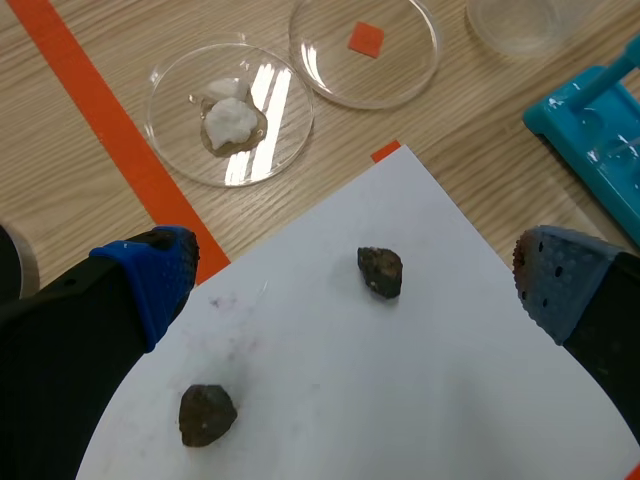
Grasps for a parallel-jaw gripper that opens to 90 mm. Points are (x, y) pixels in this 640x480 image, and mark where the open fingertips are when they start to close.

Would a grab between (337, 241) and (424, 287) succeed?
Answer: Yes

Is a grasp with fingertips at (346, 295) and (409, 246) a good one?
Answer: Yes

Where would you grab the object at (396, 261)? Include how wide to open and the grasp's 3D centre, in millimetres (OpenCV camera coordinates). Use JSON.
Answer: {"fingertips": [[342, 236], [409, 314]], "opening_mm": 52, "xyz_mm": [26, 14, 199]}

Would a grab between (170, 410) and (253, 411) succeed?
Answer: Yes

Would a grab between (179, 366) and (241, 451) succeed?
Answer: Yes

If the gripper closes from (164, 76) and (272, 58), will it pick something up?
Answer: No

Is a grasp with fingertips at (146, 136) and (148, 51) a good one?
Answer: No

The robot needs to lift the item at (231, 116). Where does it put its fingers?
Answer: [[185, 122], [274, 109]]

